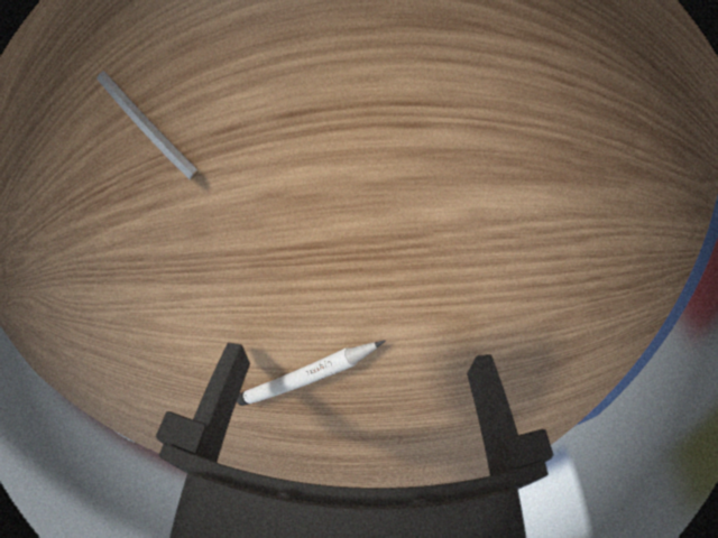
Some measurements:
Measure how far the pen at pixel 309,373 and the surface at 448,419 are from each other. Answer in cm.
10.9 centimetres.
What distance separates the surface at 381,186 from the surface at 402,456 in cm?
24.0 centimetres.
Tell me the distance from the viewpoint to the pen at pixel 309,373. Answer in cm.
10.6 centimetres.
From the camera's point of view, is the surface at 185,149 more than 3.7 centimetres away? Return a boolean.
True
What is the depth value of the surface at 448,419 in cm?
14.9 centimetres.
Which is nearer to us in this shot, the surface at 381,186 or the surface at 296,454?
The surface at 381,186.
